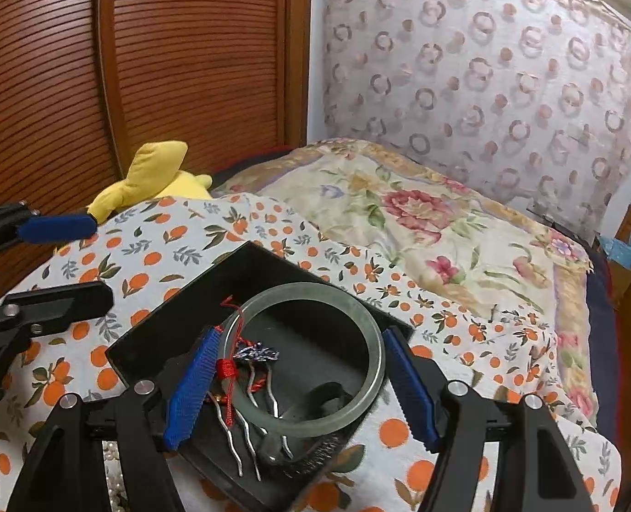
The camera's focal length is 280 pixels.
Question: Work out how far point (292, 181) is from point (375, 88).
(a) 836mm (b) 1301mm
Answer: (b)

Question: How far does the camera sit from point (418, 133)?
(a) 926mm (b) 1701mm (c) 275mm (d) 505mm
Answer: (b)

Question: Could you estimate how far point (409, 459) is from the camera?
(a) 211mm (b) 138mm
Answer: (b)

